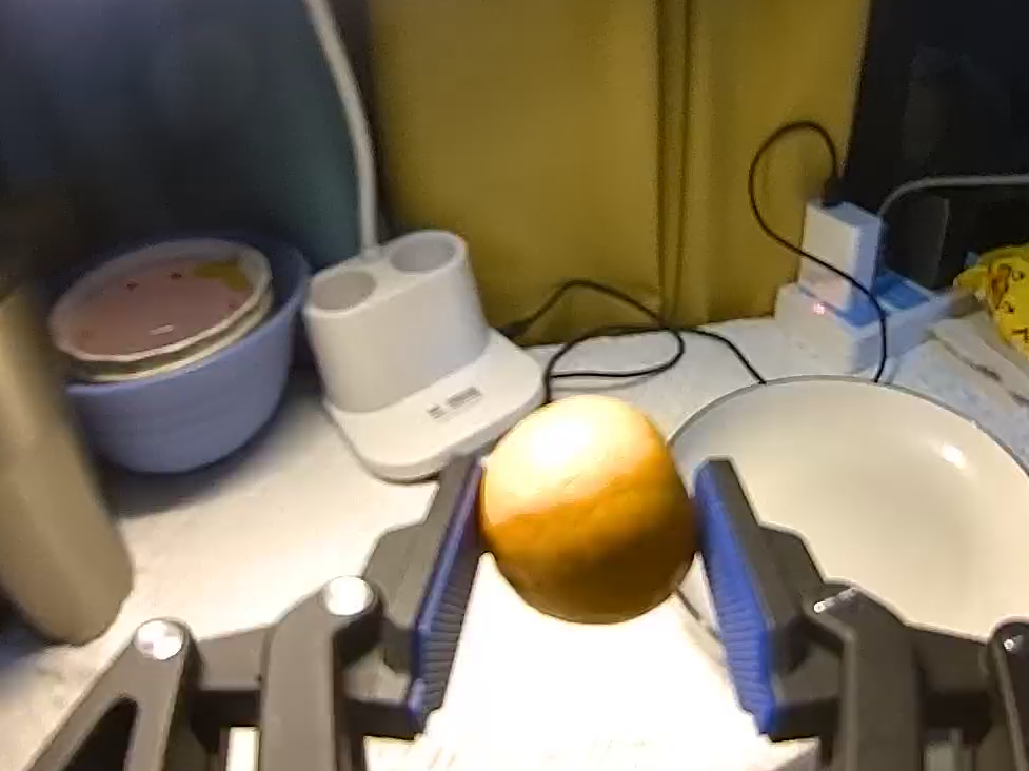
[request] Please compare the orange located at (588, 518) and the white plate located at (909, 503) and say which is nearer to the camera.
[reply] the orange
